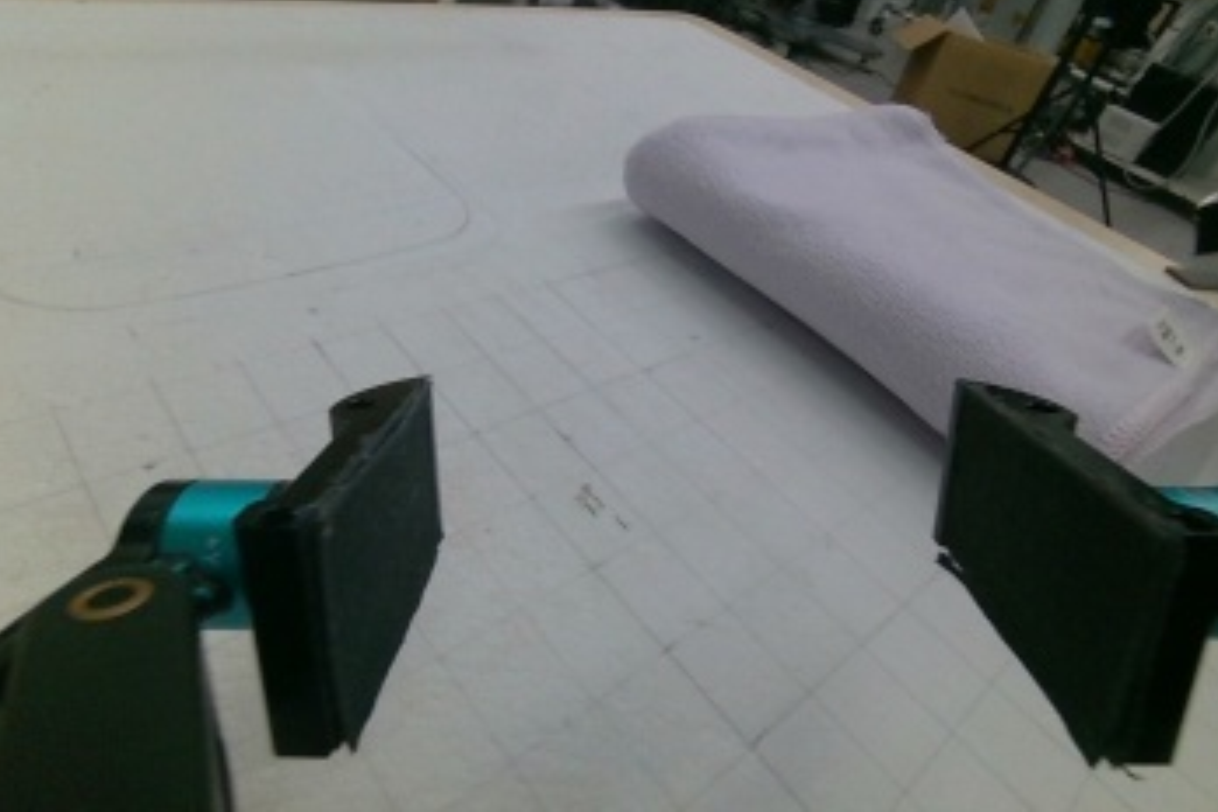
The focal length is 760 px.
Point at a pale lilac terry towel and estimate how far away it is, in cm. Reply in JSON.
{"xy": [841, 208], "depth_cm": 26.8}
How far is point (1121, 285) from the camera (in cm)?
29.0
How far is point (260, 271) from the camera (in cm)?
21.9
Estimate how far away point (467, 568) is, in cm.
16.0
